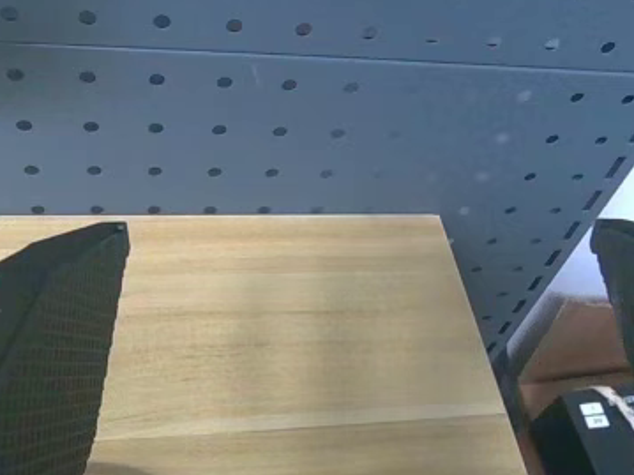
> How much further away from here is the point at <315, 67> than the point at <601, 258>? Answer in a sentence.
The camera's distance to the point at <315, 67> is greater than its distance to the point at <601, 258> by 13.6 centimeters.
> i need the depth for the point at <633, 66>
Answer in a sentence.
The point at <633, 66> has a depth from the camera of 26.7 centimeters.
> How far away from the viewer does the point at <221, 242> sit? Answer in a sentence.
The z-distance from the camera to the point at <221, 242> is 28.8 centimeters.
> How much distance lies between the point at <633, 66> and the point at <315, 67>, point to point? Answer in a sentence.
The distance from the point at <633, 66> to the point at <315, 67> is 12.5 centimeters.
> What distance separates the point at <417, 105> from the point at <221, 242>? Answer in a sentence.
Between the point at <417, 105> and the point at <221, 242>, the distance is 9.7 centimeters.
